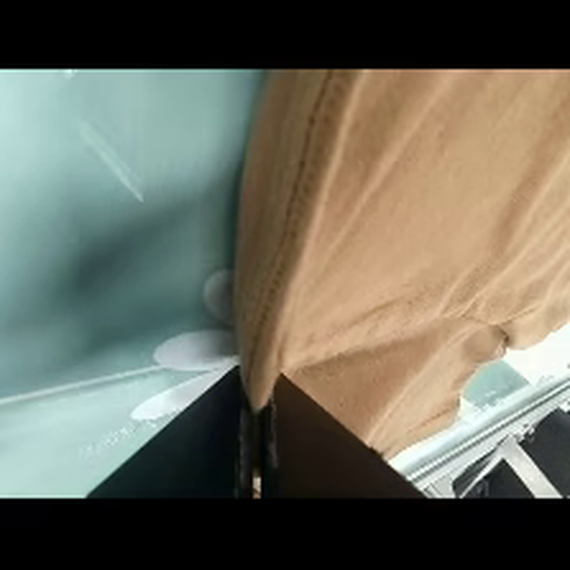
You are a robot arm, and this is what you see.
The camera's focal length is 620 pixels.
The spot at pixel [77, 256] has a depth from the camera of 11.5 centimeters.
The depth at the spot at pixel [24, 259] is 10.8 centimeters.
Out of the spot at pixel [98, 371] and the spot at pixel [14, 172], closest to the camera is the spot at pixel [14, 172].
As far as I can tell, the spot at pixel [159, 146] is 11.1 centimeters from the camera.
